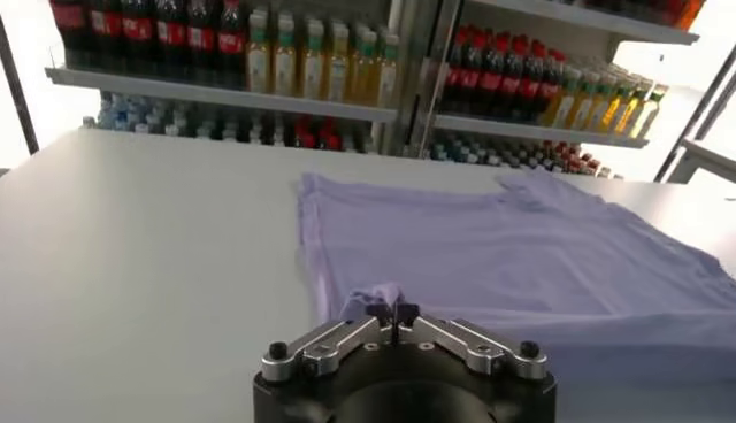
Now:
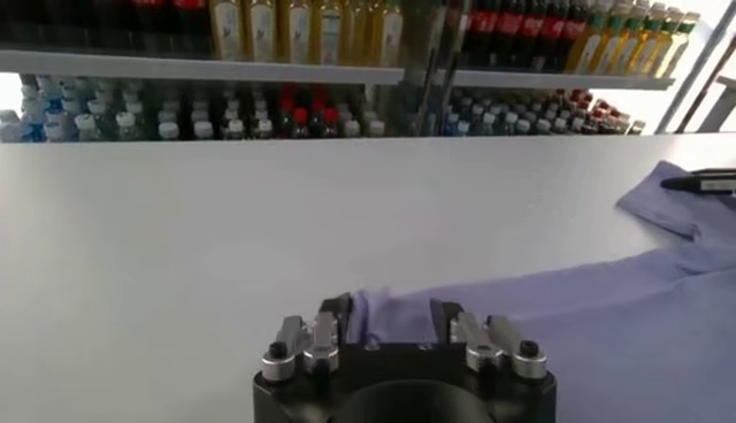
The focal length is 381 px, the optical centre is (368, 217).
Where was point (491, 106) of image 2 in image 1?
[479, 149]
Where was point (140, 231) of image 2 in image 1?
[166, 180]
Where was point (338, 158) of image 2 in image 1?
[301, 159]
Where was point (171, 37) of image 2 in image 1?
[214, 72]
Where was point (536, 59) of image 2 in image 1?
[515, 112]
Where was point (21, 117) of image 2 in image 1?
[97, 123]
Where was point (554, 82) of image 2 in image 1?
[533, 132]
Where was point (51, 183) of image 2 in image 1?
[121, 151]
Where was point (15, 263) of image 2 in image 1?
[100, 185]
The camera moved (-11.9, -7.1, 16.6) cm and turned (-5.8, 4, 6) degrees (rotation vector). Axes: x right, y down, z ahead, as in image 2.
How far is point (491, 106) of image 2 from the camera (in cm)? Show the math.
Same point in image 1: (479, 149)
Lens distortion: small
Without the rotation = (479, 149) rotated by (5.8, -4, -6) degrees = (443, 100)
Disparity in x = 443 - 491 = -48 px
Pixels from centre = 443 - 368 = 75 px
Depth = (focal length · move right - pixels from centre · move ahead) / disparity = (381 · (-11.9) - 75 · 16.6) / (-48) = (-4533.9 - 1245) / (-48) = -5778.9 / (-48) = 120.4 cm
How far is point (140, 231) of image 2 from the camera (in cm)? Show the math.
Same point in image 1: (166, 180)
Lens distortion: small
Without the rotation = (166, 180) rotated by (5.8, -4, -6) degrees = (123, 162)
Disparity in y = 162 - 231 = -69 px
Pixels from centre = 162 - 217 = -55 px
Depth = (focal length · move down - pixels from centre · move ahead) / disparity = (381 · (-7.1) - (-55) · 16.6) / (-69) = (-2705.1 - (-913)) / (-69) = -1792.1 / (-69) = 26.0 cm
